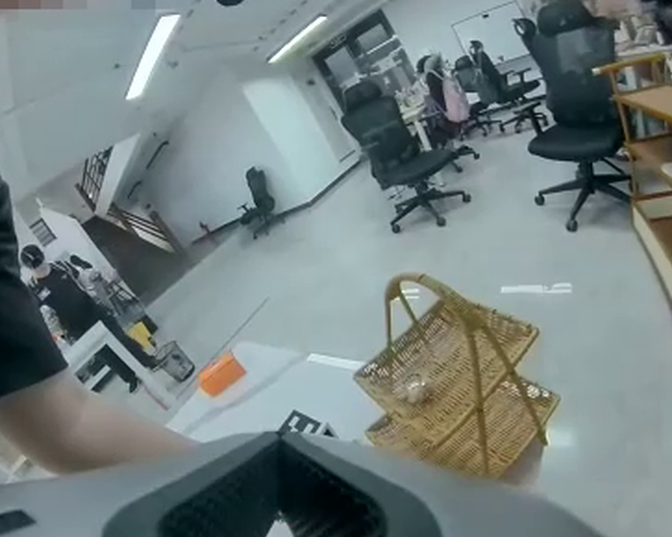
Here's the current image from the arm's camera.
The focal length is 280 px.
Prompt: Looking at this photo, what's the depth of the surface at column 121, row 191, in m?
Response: I'd say 4.006 m.

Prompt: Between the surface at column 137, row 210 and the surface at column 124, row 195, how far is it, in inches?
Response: I get 14.2 in.

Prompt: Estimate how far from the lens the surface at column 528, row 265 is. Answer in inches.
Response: Roughly 52.1 in from the viewpoint.

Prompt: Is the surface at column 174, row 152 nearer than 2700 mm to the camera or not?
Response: no

